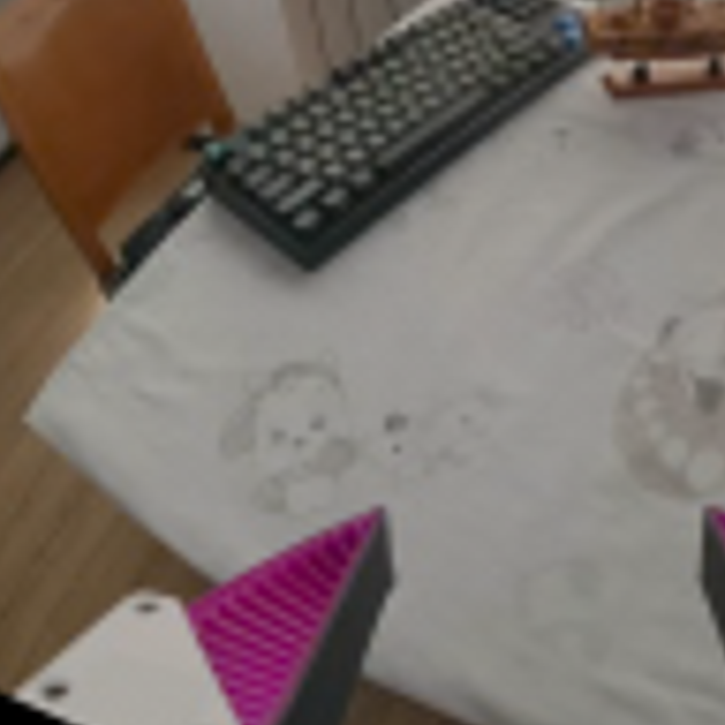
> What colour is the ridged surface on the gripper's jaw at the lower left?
Magenta pink
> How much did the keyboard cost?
Can't tell from the photo
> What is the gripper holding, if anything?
The gripper doesn't appear to be holding anything.
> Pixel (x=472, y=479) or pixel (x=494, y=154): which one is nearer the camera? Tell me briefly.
pixel (x=472, y=479)
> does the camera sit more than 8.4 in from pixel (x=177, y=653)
no
